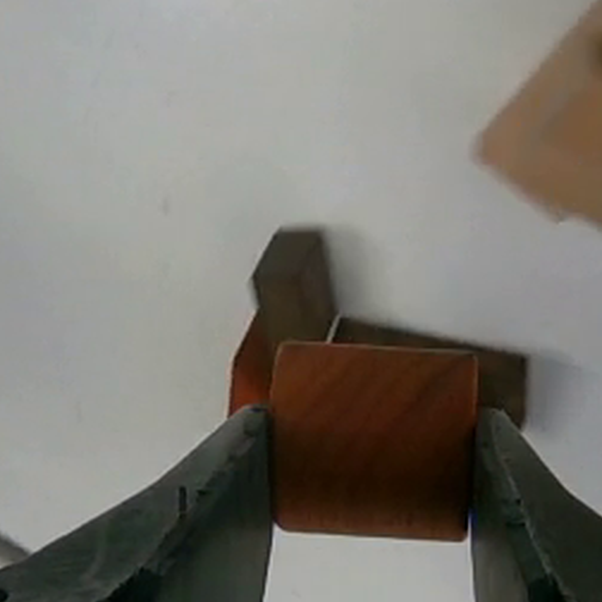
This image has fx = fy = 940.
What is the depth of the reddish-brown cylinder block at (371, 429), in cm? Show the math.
True size: about 2.8 cm
Opposite edges: (365, 536), (377, 348)
Apparent size = sqrt((377 - 365)^2 + (536 - 348)^2) = 188 px
Distance from the camera = focal length * true size / apparent size = 940 * 2.8 / 188 = 14.0 cm
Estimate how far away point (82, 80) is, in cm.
26.0
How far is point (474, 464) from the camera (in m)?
0.13
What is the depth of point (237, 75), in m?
0.25
